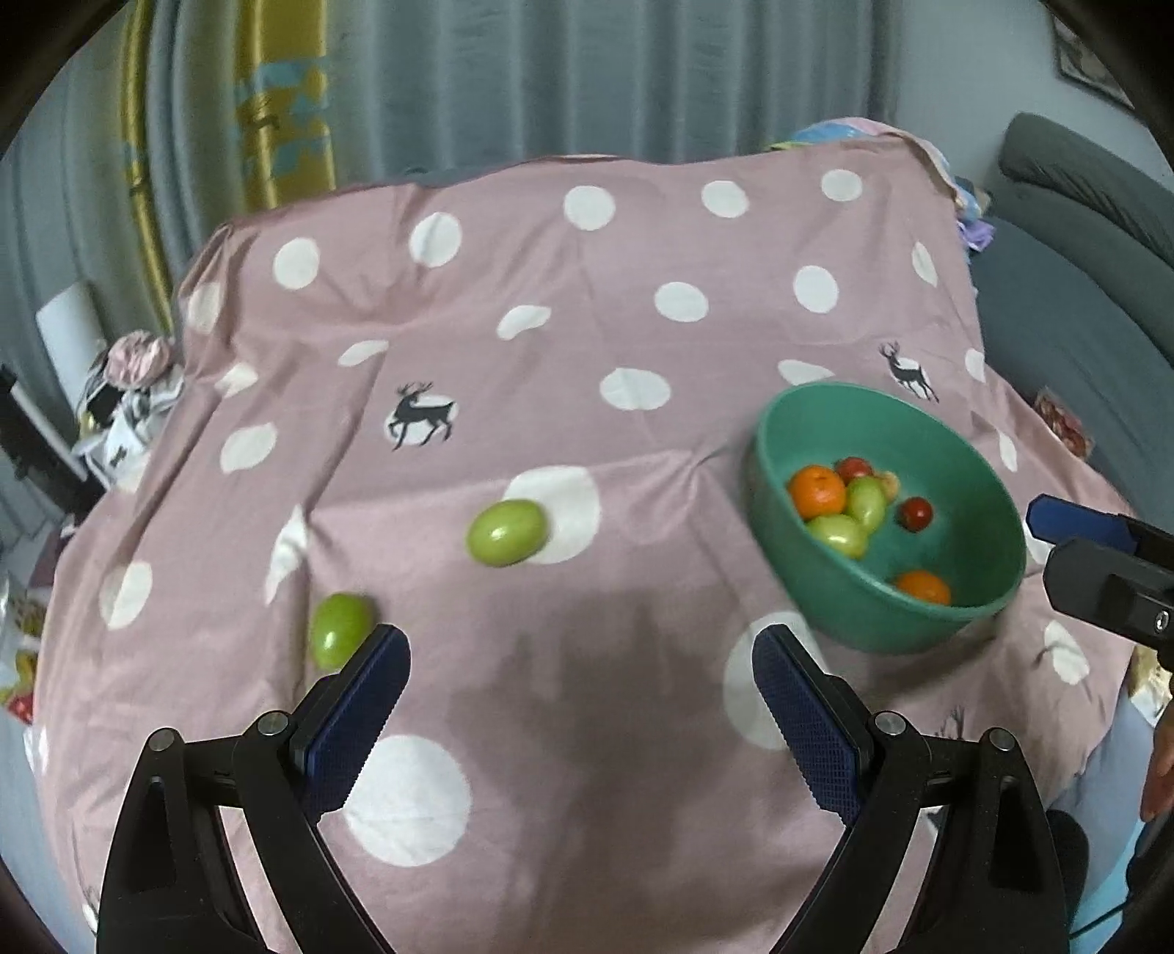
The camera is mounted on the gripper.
The oval glossy green fruit located at (507, 531) width? Measure in cm. 5.1 cm
distance the oval glossy green fruit located at (507, 531) and the paler green fruit located at (841, 531)
Measure in cm. 21.0 cm
please estimate depth for the small round tomato located at (915, 514)
Measure in cm. 28.2 cm
